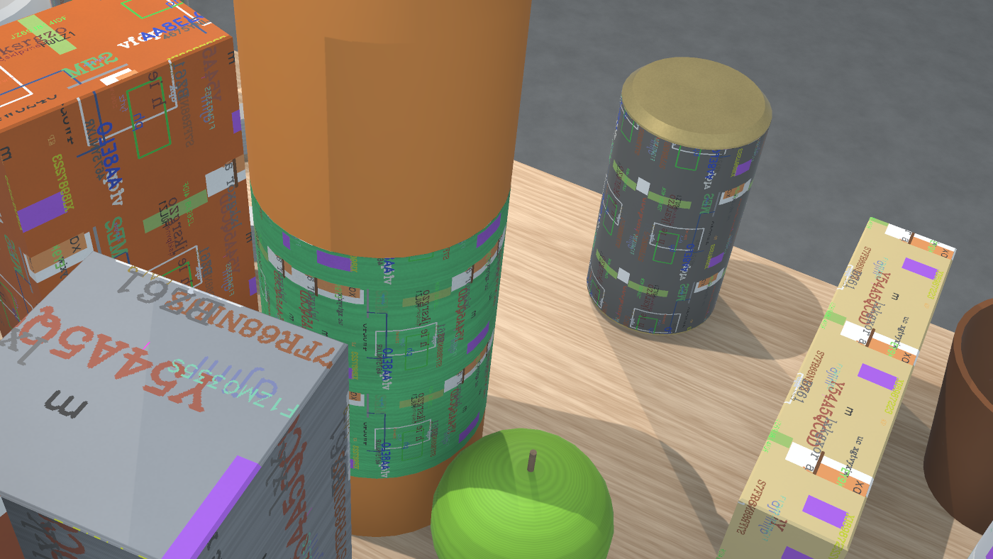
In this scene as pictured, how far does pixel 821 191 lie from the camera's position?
2000 mm

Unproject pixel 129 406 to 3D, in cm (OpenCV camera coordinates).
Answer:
(-8.1, 2.8, 24.8)

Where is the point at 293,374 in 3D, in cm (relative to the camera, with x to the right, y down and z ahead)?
(-4.6, 2.2, 25.8)

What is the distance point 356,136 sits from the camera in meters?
0.318

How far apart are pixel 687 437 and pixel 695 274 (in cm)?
7.5

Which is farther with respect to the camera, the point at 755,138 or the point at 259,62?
the point at 755,138

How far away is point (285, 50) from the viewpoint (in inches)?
12.08

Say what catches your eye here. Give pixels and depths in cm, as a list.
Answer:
- can (675, 192): 48.6 cm

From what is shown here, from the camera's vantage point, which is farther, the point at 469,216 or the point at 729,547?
the point at 729,547

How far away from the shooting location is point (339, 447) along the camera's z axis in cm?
28.6

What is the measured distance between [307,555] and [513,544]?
0.122 metres

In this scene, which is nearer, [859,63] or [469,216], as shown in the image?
[469,216]

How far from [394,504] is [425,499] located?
1.3cm

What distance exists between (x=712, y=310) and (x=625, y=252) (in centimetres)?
6.6

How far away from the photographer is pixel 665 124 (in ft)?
1.546

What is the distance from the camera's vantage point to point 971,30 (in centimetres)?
245.3

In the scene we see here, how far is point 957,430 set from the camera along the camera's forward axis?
45.9 centimetres

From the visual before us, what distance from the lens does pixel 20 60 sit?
1.333 ft
